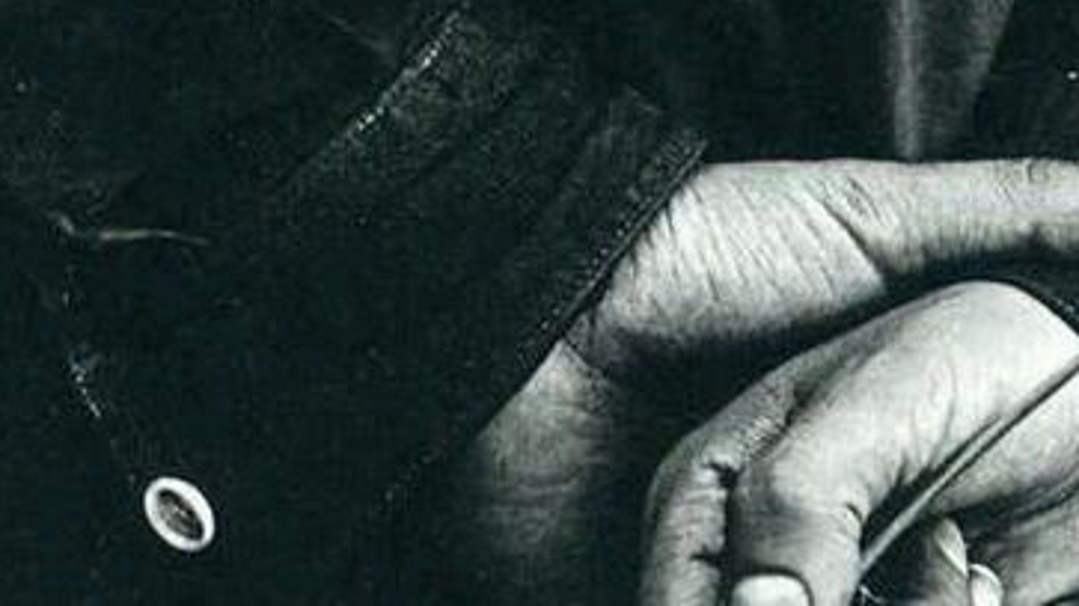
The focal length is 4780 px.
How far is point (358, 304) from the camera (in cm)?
93.7
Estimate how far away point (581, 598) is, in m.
0.97
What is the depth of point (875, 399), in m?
0.96
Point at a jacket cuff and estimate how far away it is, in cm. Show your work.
Pixel: (367, 307)
Edges: (141, 518), (607, 87)
Size in the image = sqrt((607 - 141)**2 + (518 - 87)**2) = 635 px
Physical size ~ 12.6 cm
Depth = focal length * physical size / size in the image = 4780 * 12.6 / 635 = 94.8 cm
